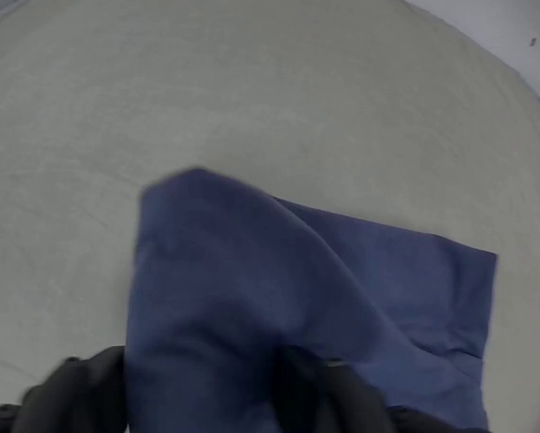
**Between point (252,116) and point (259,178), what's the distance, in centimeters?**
6.1 centimeters

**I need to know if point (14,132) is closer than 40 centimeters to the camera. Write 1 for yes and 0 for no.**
1

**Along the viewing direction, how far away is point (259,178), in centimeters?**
19.3 centimeters

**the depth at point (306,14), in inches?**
13.0 inches

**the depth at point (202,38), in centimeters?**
25.4 centimeters

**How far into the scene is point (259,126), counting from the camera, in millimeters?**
213 millimeters

